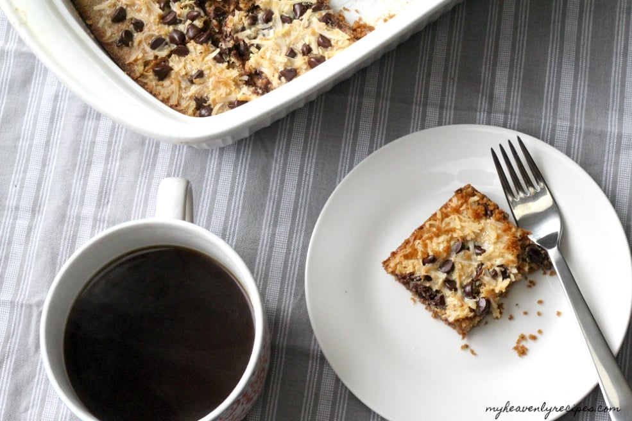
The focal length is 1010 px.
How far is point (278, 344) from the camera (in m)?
0.612
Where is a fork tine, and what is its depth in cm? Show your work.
Location: (521, 169)
Endpoints: (509, 141), (532, 192)
Size in pixels = sqrt((532 - 509)^2 + (192 - 141)^2) = 56 px
Actual size: about 3.3 cm
Distance from the camera = focal length * actual size / size in pixels = 1010 * 3.3 / 56 = 59.5 cm
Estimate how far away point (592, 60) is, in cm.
62.9
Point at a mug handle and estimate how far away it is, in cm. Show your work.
Location: (174, 199)
Endpoints: (171, 177), (178, 219)
Size in pixels = sqrt((178 - 171)^2 + (219 - 177)^2) = 43 px
Actual size: about 2.2 cm
Distance from the camera = focal length * actual size / size in pixels = 1010 * 2.2 / 43 = 51.7 cm
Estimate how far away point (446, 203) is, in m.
0.604
